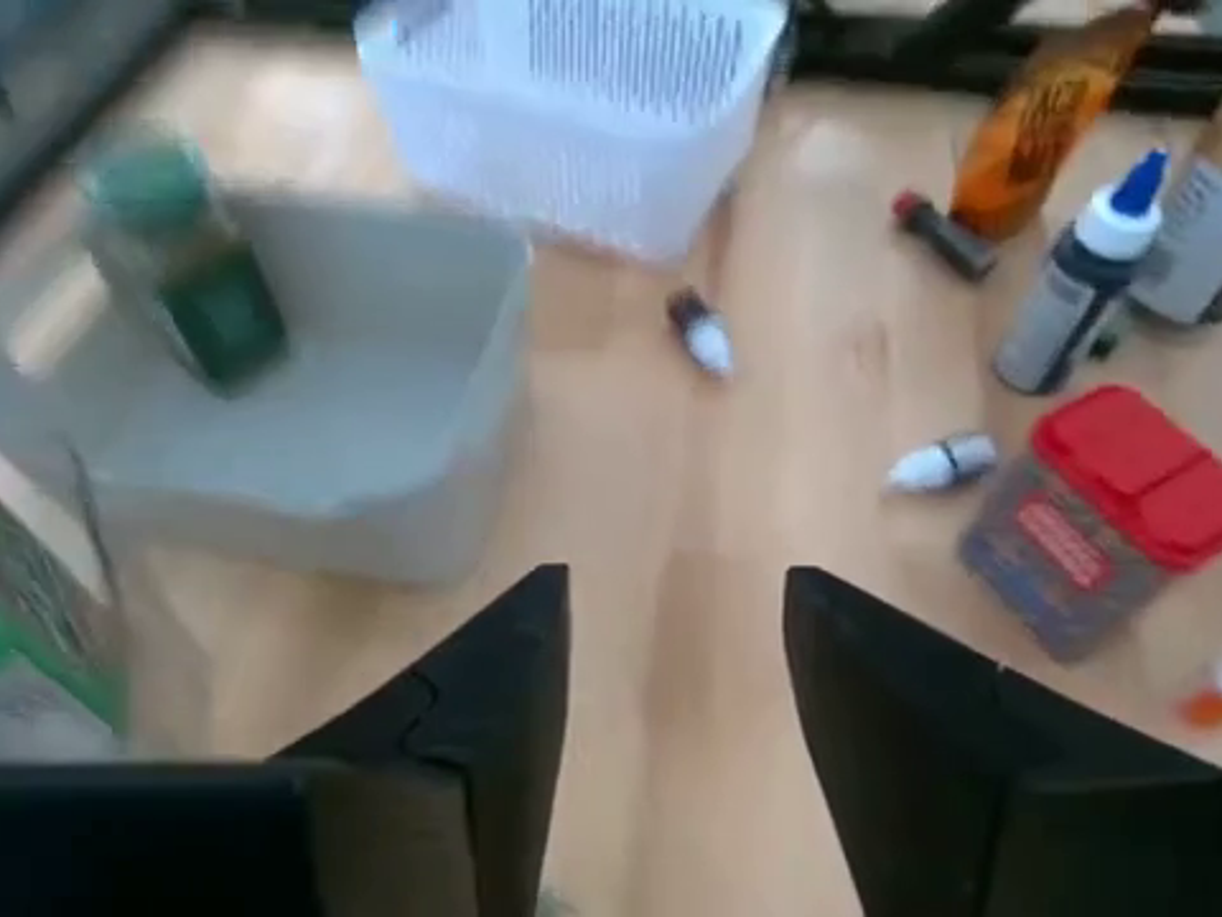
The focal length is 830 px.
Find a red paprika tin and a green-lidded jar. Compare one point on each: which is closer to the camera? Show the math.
Red paprika tin: pixel (1118, 505), depth ≈ 25.9 cm
Green-lidded jar: pixel (174, 255), depth ≈ 32.0 cm
Compare the depths: 25.9 < 32.0
Closer: red paprika tin
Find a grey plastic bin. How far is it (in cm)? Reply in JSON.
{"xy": [332, 472], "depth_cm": 35.9}
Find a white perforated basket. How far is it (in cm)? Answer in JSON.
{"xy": [576, 126], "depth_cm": 38.4}
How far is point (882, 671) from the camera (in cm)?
7.6
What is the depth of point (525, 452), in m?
0.37
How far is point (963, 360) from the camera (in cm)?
40.3
